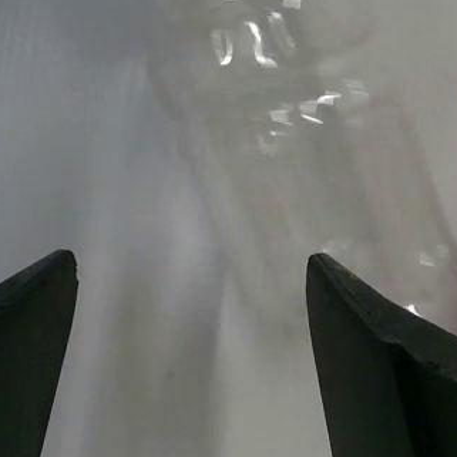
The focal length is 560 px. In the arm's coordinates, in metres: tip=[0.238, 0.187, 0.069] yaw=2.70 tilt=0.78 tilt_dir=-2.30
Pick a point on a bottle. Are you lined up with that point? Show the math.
Bottle: at (298, 98)
Spot straight below the gripper: (152, 224)
Gap right in the picture ≈ 0.056 m
Gap up in the picture ≈ 0.047 m
Picture right, in the arm's axes = (cos(yaw), sin(yaw)) = (cos(2.70), sin(2.70)) = (-0.904, 0.427)
Picture up, in the arm's axes = (-sin(yaw), cos(yaw)) = (-0.427, -0.904)
Move = gap right · picture right + gap up · picture up = 0.056 · (-0.904, 0.427) + 0.047 · (-0.427, -0.904) = (-0.071, -0.019) m
Goal = tip + move = (0.238, 0.187) + (-0.071, -0.019) = (0.167, 0.168) m
Distance to move = √((-0.071)² + (-0.019)²) = 0.073 m
Lined up (within 0.02 m)? 0.073 ≥ 0.02, so no
